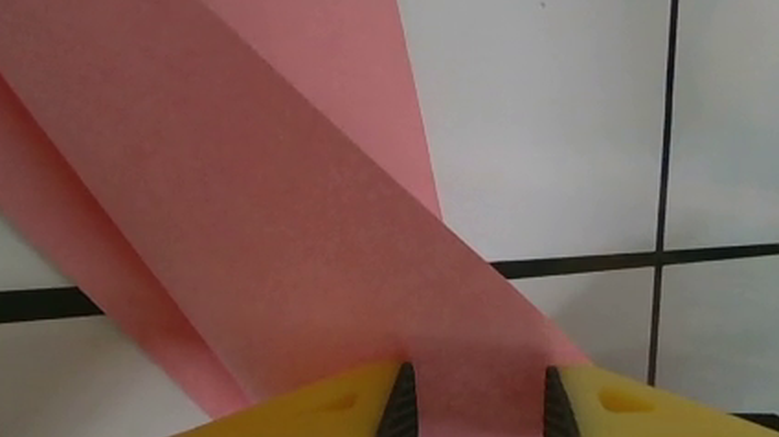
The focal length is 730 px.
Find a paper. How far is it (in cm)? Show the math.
Position in the image: (300, 257)
Endpoints: (164, 284), (332, 125)
Apparent span = √((332 - 164)² + (284 - 125)²) = 231 px
Physical span ≈ 3.0 cm
Depth = focal length × physical span / apparent span = 730 × 3.0 / 231 = 9.5 cm
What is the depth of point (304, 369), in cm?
9.7
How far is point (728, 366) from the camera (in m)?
0.226
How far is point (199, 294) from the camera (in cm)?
9.5
